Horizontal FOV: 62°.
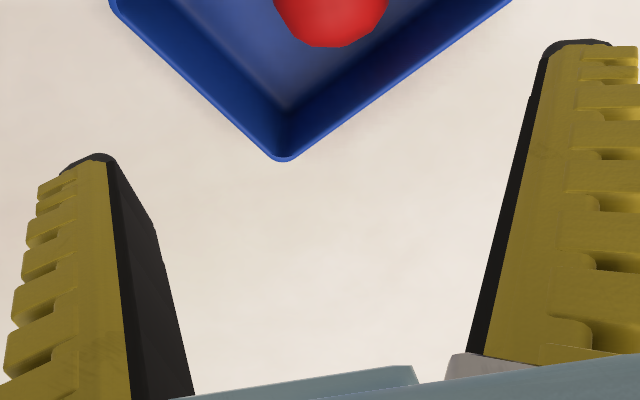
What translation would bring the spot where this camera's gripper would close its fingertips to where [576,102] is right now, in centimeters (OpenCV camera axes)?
(4.6, -0.5, -4.1)

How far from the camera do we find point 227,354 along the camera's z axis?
48.9cm

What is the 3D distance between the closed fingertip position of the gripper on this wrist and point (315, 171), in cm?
22.2

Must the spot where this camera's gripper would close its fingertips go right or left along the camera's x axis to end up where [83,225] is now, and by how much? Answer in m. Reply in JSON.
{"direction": "left", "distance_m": 0.051}

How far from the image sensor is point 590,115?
0.311 ft

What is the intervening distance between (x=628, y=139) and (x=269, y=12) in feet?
0.783

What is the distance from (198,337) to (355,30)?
1.073 feet

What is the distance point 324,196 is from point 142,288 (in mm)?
276

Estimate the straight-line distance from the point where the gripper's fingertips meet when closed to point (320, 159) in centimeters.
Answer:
21.6

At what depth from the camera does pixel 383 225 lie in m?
0.390

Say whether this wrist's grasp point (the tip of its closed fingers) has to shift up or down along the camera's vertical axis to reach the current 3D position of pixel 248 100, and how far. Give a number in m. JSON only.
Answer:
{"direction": "up", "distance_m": 0.042}

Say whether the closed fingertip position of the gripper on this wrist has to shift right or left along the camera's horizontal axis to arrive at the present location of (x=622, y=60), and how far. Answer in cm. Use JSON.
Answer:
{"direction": "right", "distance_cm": 5.9}

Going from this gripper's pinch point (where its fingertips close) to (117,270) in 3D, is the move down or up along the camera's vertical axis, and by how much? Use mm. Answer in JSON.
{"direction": "down", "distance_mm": 27}

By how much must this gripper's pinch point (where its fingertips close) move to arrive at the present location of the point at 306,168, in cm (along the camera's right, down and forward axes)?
(-1.0, -0.8, 22.0)

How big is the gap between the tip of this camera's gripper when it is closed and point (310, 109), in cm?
17.5

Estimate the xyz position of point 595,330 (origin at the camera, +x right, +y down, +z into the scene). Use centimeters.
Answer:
(3.3, 1.5, 6.3)

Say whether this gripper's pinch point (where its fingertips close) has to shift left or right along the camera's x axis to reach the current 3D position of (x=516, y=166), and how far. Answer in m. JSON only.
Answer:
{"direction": "right", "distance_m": 0.033}

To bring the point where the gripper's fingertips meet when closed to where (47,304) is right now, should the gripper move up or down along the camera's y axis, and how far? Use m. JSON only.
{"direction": "down", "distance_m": 0.032}

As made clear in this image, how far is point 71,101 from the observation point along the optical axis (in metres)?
0.332

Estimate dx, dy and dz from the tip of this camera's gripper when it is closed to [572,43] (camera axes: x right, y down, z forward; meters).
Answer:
(0.054, -0.021, -0.022)
